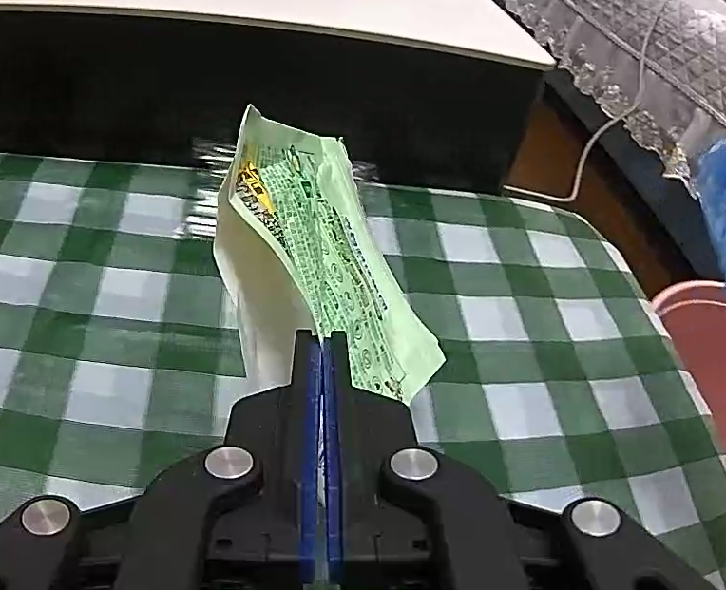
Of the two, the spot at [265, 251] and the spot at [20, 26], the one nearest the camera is the spot at [265, 251].
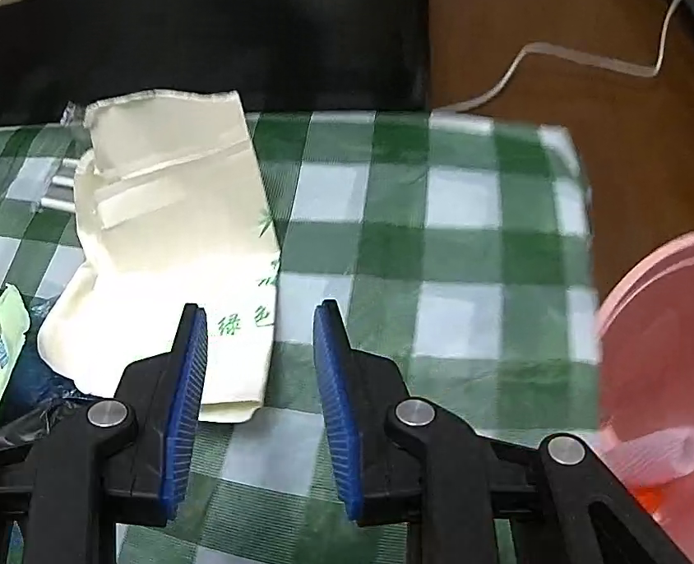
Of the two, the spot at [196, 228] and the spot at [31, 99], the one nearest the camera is the spot at [196, 228].
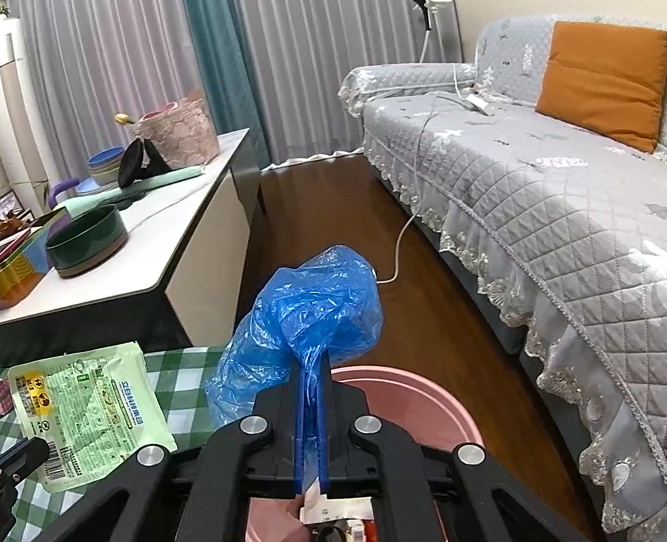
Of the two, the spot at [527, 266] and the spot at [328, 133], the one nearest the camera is the spot at [527, 266].
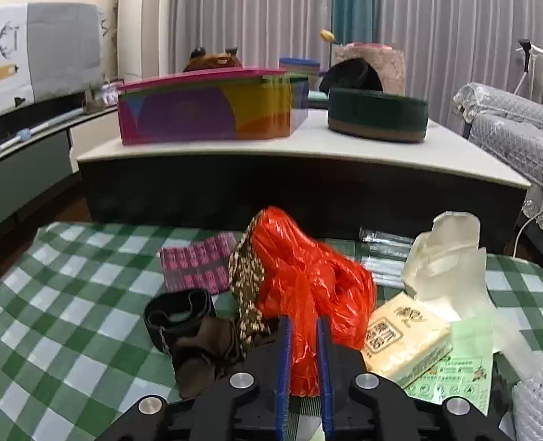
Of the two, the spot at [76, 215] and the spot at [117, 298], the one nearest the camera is the spot at [117, 298].
